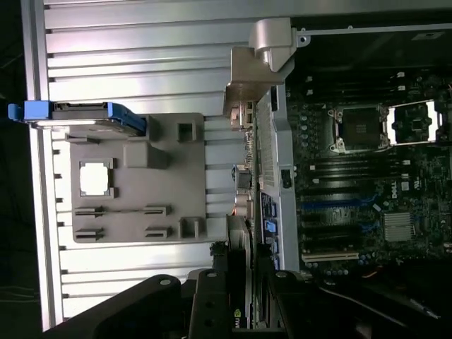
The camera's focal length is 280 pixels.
### Which one is farther, camera-wise: the surface at (17,268) or the processor socket at (356,127)?
The surface at (17,268)

### How far does the camera sit from the card at (244,232)?
0.144 metres

### Depth reading at the surface at (75,278)?
0.464 metres

### Between the processor socket at (356,127) and the card at (244,232), what's the distance?
0.371 metres

### how far away is the surface at (73,162) from the camera in this shot
0.453 metres

### Let me know the depth of the surface at (299,14).
0.449 metres

